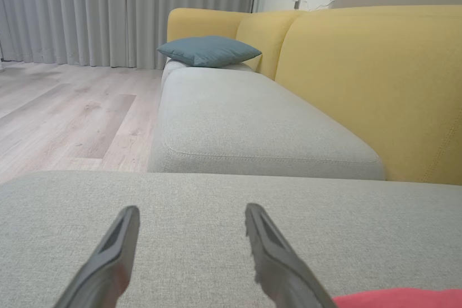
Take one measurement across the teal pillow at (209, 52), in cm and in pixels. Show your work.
True size ≈ 64.8 cm
Endpoints: (158, 52), (261, 52)
Apparent size = 261 - 158 = 103 px
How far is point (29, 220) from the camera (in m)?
0.32
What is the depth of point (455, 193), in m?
0.43
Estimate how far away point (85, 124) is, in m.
1.64
